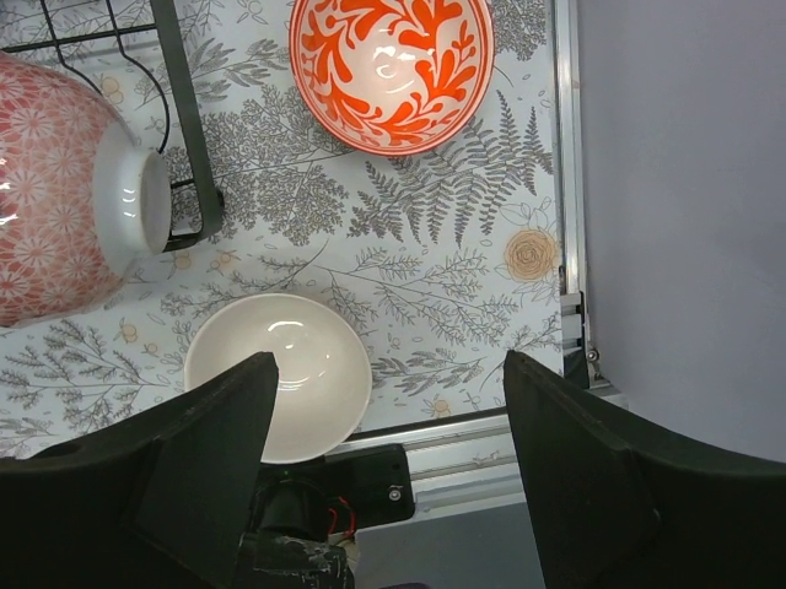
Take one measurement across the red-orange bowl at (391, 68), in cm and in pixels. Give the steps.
Real span: about 11.0 cm
Edges: (294, 78), (489, 78)
Span in the image = 489 - 294 = 195 px
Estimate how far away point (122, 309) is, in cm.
34.5
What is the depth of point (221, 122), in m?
0.32
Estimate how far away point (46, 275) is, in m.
0.18
